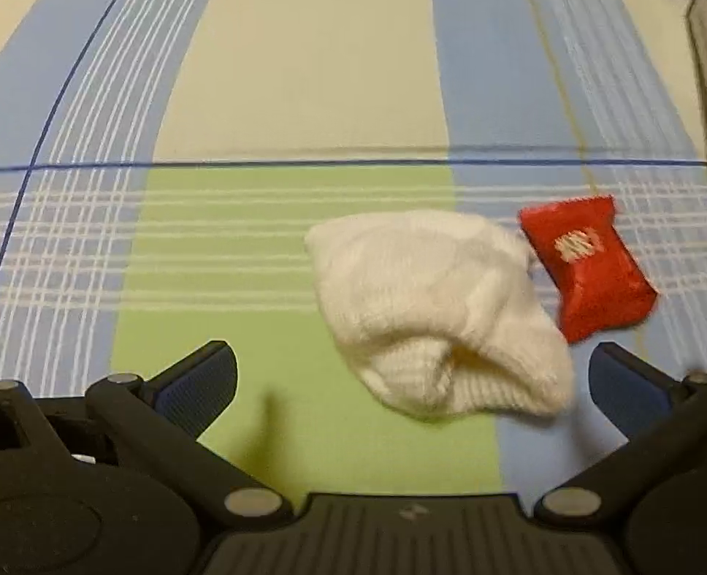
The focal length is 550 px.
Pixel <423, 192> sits 24.2 centimeters from the camera.
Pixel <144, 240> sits 22.8 centimeters from the camera.
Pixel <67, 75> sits 27.6 centimeters from the camera.
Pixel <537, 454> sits 18.7 centimeters from the camera.
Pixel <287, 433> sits 19.2 centimeters from the camera.
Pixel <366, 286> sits 16.3 centimeters from the camera.
